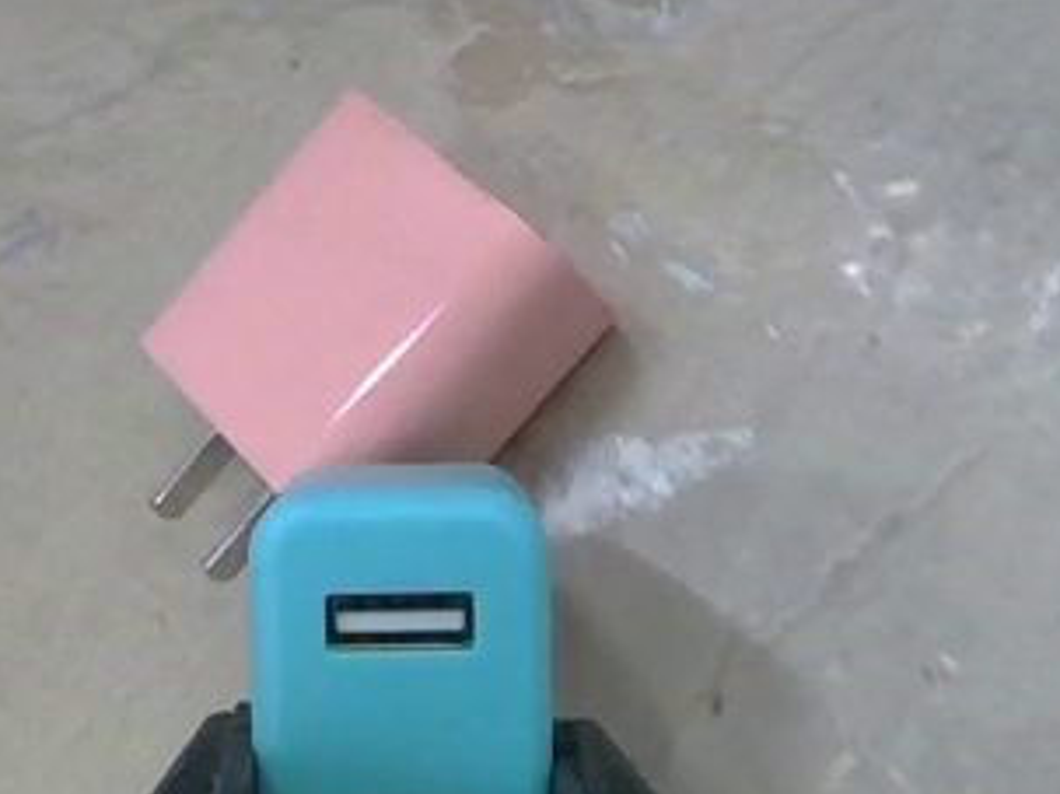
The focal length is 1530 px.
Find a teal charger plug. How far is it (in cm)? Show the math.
Location: (400, 550)
Edges: (253, 708), (547, 708)
Span in pixels = 547 − 253 = 294 px
Real span ≈ 2.5 cm
Distance = focal length × real span ÷ span in pixels = 1530 × 2.5 ÷ 294 = 13.0 cm
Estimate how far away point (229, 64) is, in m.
0.231
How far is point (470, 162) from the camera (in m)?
0.207
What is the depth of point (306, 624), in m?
0.127
